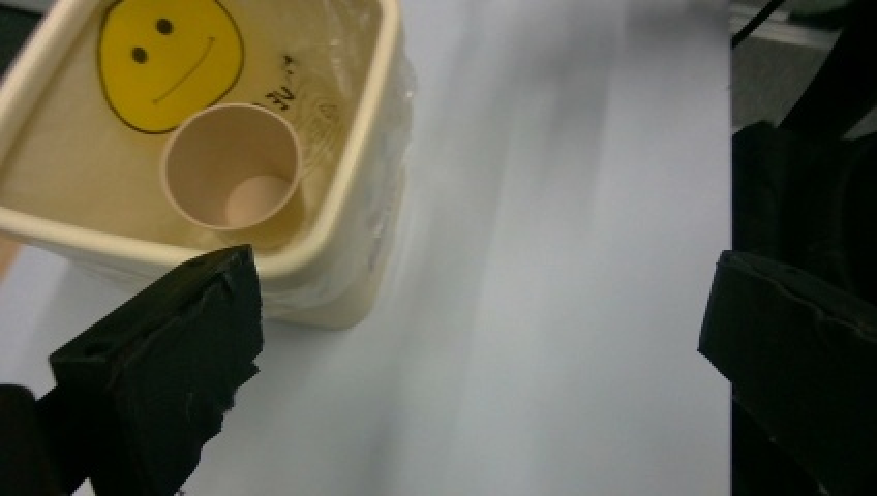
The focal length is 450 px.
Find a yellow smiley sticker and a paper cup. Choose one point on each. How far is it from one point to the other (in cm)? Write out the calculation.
Yellow smiley sticker: pixel (172, 50), depth ≈ 25.2 cm
Paper cup: pixel (232, 166), depth ≈ 28.9 cm
Offset in the image plane ≈ 6.2 cm
Depth offset = 28.9 - 25.2 = 3.7 cm
Total distance = √(offset in the image plane² + depth offset²) = √(6.2² + 3.7²) = 7.2 cm
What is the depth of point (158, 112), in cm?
25.7
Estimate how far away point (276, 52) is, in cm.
25.9
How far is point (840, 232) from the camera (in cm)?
27.7
